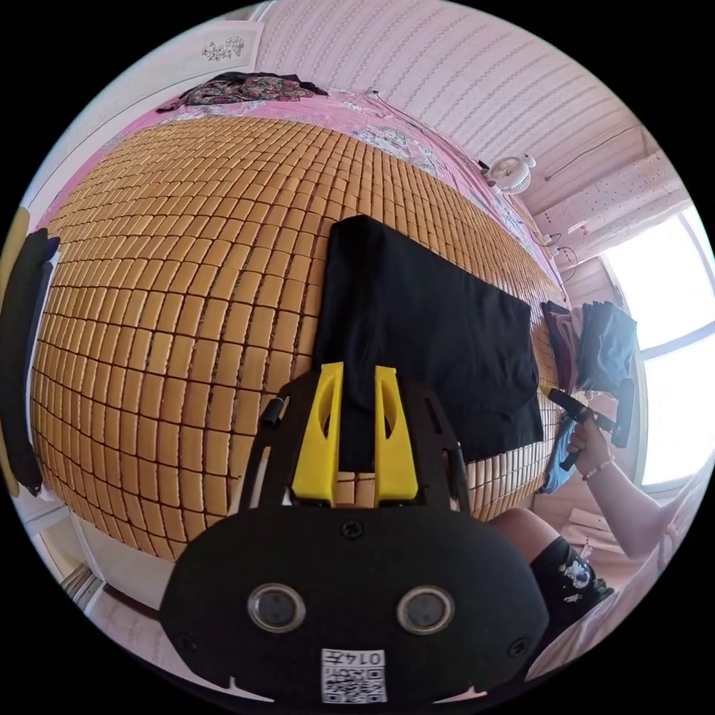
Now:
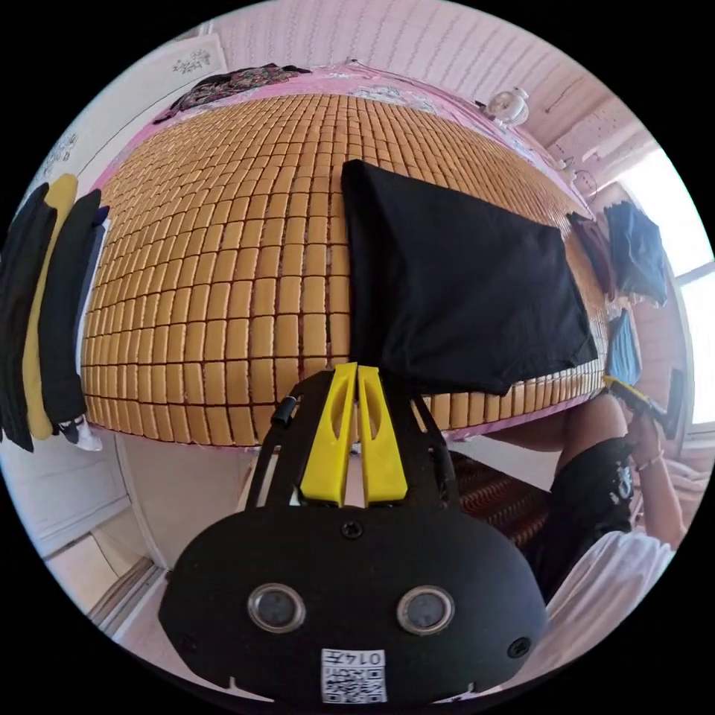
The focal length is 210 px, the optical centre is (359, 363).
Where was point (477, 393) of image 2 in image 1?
hidden
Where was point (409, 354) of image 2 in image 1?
hidden
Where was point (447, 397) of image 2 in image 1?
hidden
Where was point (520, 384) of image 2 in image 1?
hidden
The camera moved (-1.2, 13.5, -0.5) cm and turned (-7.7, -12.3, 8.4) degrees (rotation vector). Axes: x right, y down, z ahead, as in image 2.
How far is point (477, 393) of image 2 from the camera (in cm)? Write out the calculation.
Same point in image 1: hidden, so can't triangulate
Depth: about 21.0 cm
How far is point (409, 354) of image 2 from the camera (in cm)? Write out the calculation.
Same point in image 1: hidden, so can't triangulate
Depth: about 19.2 cm
